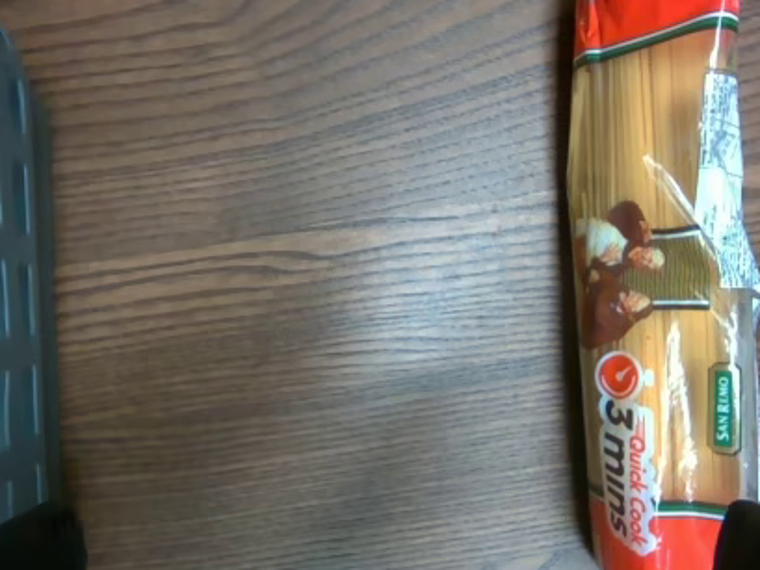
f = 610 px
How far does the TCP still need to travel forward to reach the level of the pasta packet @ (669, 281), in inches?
Ignoring sideways offset, the pasta packet @ (669, 281) is ahead of the fingertips along the approach axis by 5.4 in.

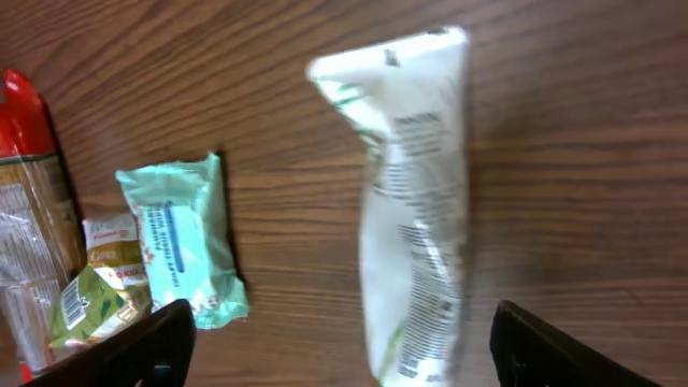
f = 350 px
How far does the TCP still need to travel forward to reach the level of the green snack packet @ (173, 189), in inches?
Ignoring sideways offset, the green snack packet @ (173, 189) is ahead of the fingertips along the approach axis by 5.4 in.

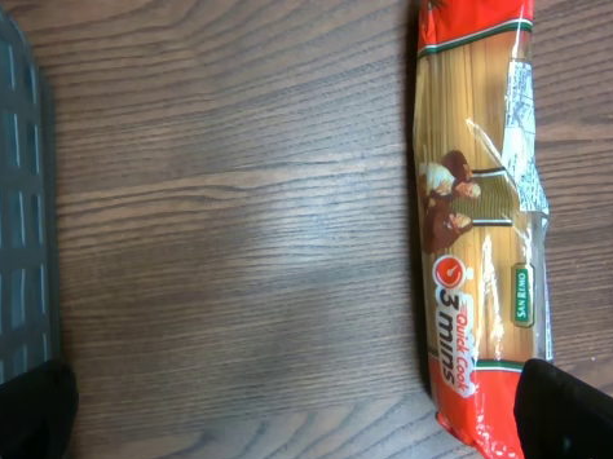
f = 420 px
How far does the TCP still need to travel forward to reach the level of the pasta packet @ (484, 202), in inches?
Ignoring sideways offset, the pasta packet @ (484, 202) is ahead of the fingertips along the approach axis by 5.4 in.

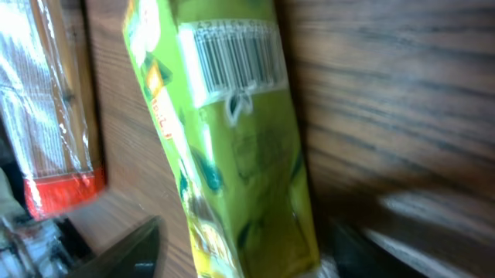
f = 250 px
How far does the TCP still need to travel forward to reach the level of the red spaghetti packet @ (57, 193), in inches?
Ignoring sideways offset, the red spaghetti packet @ (57, 193) is ahead of the fingertips along the approach axis by 4.6 in.

